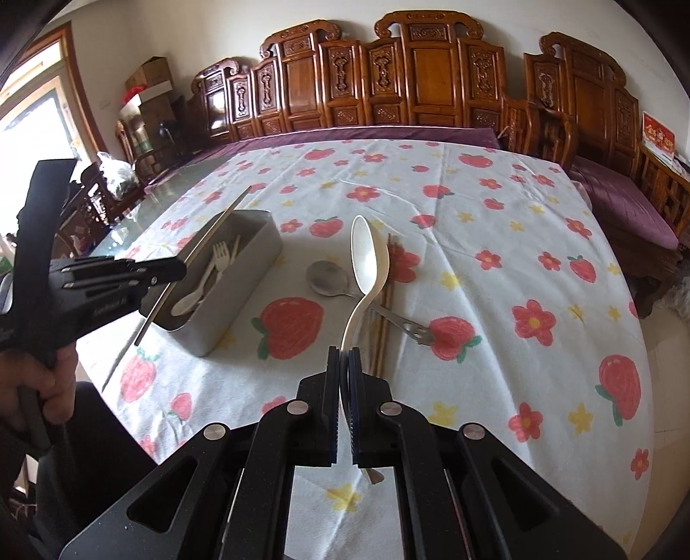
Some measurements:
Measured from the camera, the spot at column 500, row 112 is 83.8 centimeters away.
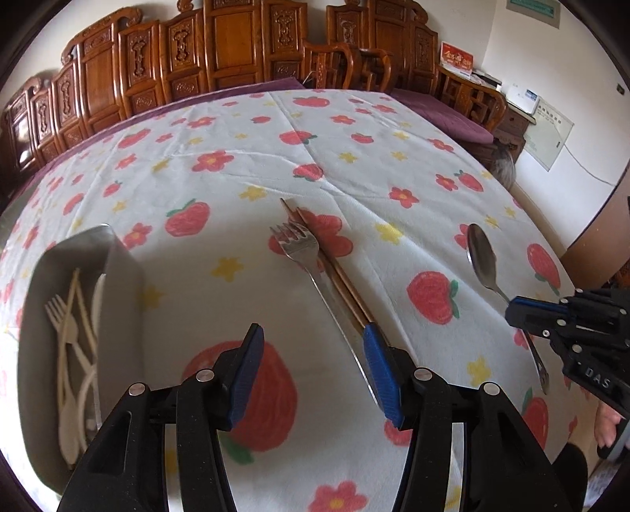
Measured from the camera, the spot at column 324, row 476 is 10.7 centimeters away.
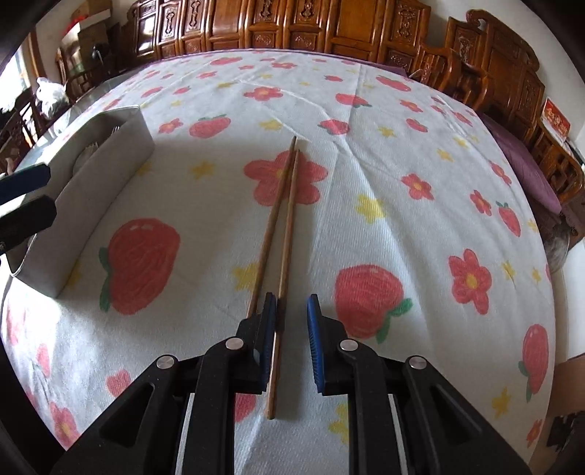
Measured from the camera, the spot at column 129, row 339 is 11.0 centimeters away.
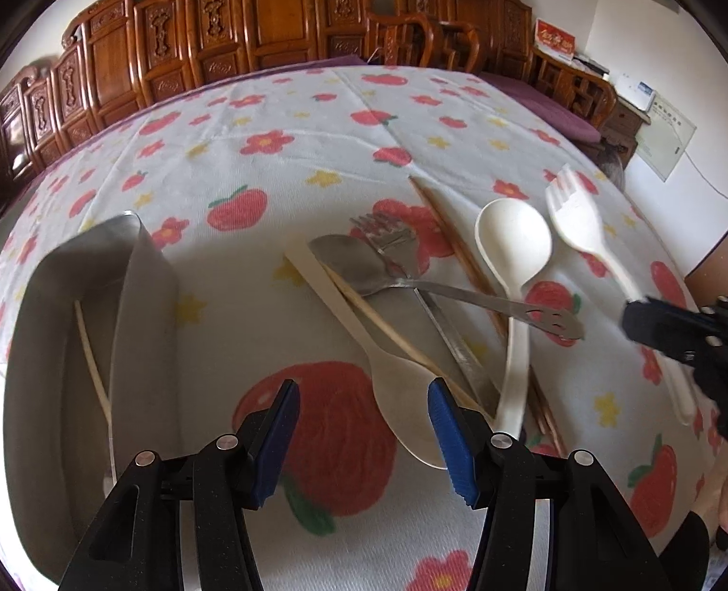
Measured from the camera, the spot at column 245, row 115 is 30.5 centimeters away.
